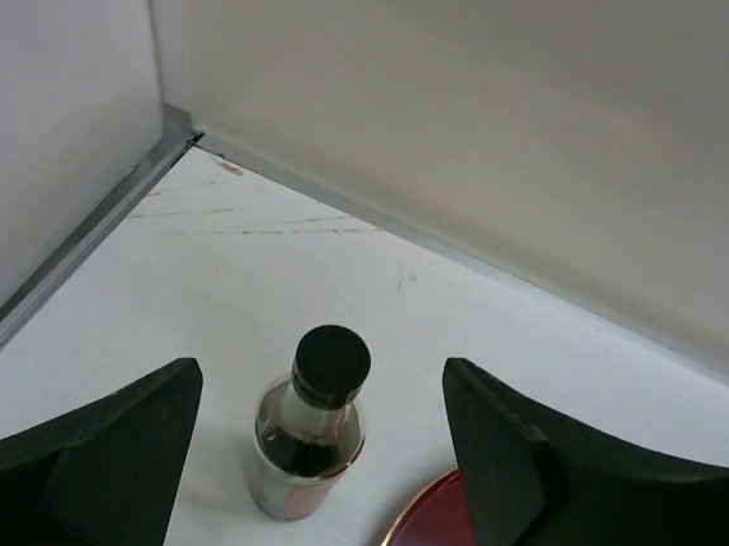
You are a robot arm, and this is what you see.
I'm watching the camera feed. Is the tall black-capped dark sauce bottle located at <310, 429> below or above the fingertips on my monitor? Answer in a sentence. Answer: In the picture, the tall black-capped dark sauce bottle located at <310, 429> is below the fingertips.
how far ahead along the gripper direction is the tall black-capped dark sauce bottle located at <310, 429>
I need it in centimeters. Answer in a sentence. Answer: In the gripper's forward direction, the gap from the tips to the tall black-capped dark sauce bottle located at <310, 429> measures 2.6 cm.
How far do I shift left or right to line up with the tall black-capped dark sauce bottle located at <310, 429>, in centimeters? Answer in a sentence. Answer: The TCP must translate sideways to align with the tall black-capped dark sauce bottle located at <310, 429>, by 0.7 cm to the left.
